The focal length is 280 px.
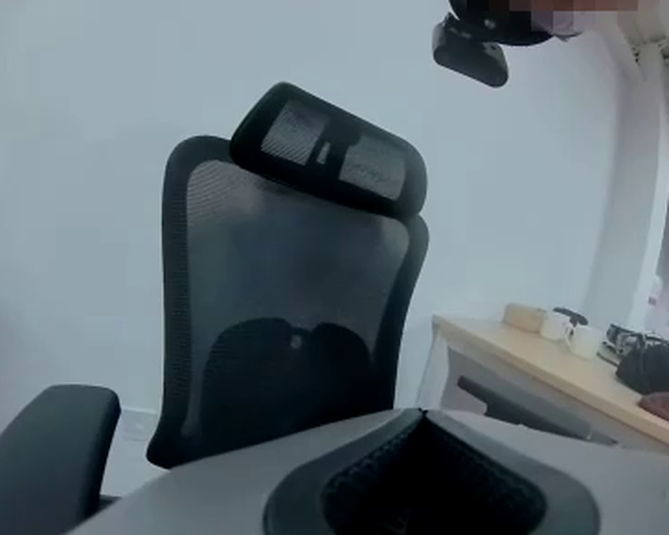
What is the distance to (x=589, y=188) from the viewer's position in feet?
3.689

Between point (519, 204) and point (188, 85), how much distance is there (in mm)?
1189

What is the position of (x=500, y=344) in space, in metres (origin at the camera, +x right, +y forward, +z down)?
(0.473, 0.684, 0.226)

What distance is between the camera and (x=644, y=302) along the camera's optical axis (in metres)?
1.076

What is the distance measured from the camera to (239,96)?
664 mm

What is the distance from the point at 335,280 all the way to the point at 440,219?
46.4 centimetres

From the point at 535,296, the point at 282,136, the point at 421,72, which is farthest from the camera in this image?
the point at 535,296

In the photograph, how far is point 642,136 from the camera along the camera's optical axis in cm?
116.7

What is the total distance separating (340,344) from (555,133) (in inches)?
54.57

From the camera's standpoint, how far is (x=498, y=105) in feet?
2.903

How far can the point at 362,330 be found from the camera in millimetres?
636

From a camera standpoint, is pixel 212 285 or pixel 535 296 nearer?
pixel 212 285

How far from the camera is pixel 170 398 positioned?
0.469 metres

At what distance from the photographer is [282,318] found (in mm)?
571

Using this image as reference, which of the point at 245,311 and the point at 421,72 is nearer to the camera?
the point at 245,311

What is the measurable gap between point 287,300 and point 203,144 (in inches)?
13.89

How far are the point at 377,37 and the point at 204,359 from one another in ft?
3.185

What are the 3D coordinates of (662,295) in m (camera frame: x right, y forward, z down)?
(2.454, 1.174, 0.177)

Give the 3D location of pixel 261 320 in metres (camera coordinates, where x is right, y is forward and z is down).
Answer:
(-0.145, 0.555, 0.103)

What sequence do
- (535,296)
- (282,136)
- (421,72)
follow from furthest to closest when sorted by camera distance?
1. (535,296)
2. (421,72)
3. (282,136)

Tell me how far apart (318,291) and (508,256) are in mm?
819

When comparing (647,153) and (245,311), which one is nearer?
(245,311)

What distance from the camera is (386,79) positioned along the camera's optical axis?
0.763 metres
